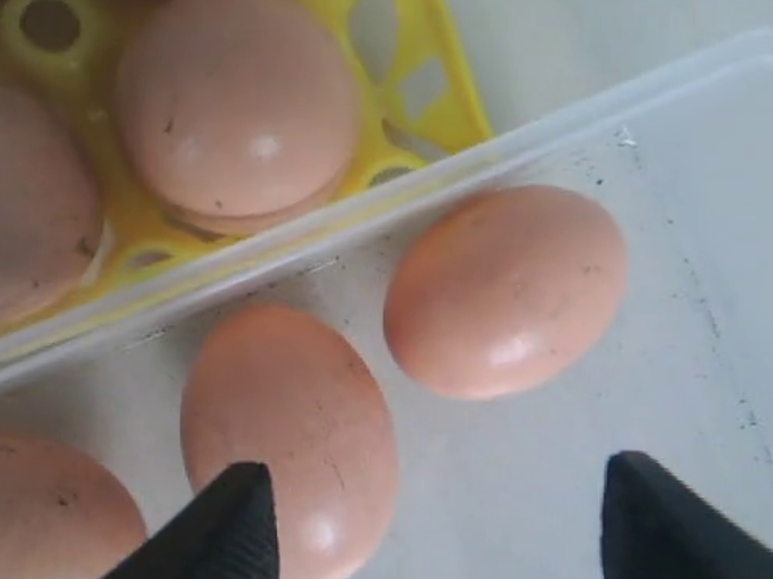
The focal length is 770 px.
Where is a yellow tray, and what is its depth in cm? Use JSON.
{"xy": [384, 5], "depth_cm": 17.0}
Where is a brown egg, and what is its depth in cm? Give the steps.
Position in the image: (282, 396)
Edges: (204, 344), (384, 534)
Span in pixels = sqrt((384 - 204)**2 + (534 - 344)**2) = 262 px
True span ~ 5.3 cm
Distance = focal length * true span / span in pixels = 770 * 5.3 / 262 = 15.6 cm
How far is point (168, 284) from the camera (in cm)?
13.0
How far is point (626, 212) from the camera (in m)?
0.21
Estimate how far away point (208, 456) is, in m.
0.15
